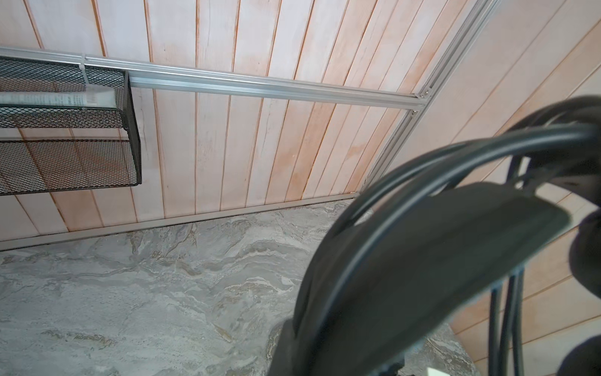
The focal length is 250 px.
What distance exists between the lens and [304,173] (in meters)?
0.811

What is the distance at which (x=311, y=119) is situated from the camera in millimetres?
676

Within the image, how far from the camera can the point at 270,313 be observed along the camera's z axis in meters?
0.594

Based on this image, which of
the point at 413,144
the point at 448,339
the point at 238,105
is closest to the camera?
the point at 238,105

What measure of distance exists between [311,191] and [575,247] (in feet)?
2.640

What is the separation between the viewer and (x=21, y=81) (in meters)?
0.349

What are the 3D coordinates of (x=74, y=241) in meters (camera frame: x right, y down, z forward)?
(-0.509, 0.113, 0.571)

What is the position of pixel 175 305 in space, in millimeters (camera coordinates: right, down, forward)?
(-268, 236, 547)

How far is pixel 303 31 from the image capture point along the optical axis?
51.2cm

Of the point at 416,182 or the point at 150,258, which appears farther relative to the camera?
the point at 150,258

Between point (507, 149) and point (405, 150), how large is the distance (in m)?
0.842

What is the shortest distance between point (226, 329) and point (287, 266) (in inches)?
8.10

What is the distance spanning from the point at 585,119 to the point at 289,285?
0.643 meters

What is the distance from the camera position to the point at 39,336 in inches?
17.84

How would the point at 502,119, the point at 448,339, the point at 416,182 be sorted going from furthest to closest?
the point at 448,339 → the point at 502,119 → the point at 416,182

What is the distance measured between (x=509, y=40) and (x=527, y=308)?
1.934 ft

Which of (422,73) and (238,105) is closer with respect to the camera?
(238,105)

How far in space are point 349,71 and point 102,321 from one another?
2.382 feet

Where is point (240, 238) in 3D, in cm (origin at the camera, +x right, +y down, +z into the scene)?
(-16.5, 13.1, 69.9)

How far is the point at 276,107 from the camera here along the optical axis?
60.9 cm

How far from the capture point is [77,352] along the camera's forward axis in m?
0.454

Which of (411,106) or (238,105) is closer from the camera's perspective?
(238,105)

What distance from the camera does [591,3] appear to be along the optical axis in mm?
474
